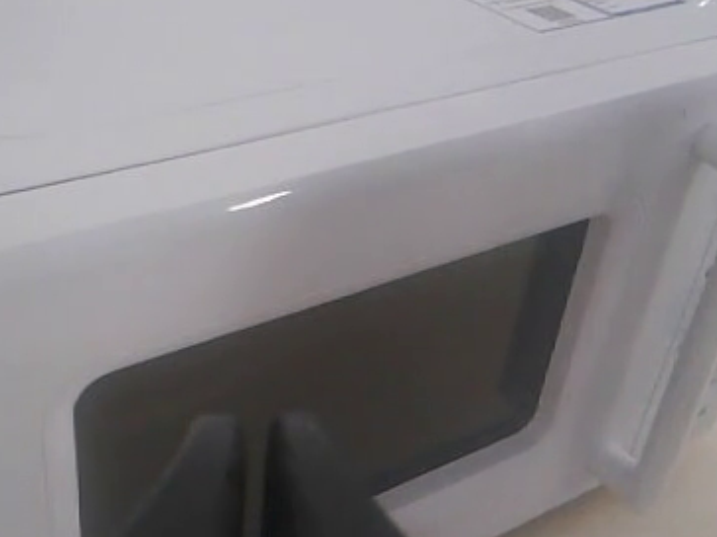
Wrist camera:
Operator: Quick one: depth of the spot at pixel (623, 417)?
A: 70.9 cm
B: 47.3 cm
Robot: B
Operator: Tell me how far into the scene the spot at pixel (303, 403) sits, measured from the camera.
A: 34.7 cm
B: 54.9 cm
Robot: A
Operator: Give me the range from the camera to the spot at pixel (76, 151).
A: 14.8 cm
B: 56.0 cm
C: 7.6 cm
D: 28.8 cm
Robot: D
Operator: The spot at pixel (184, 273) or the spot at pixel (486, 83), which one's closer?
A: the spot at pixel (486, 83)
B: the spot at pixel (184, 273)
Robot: B
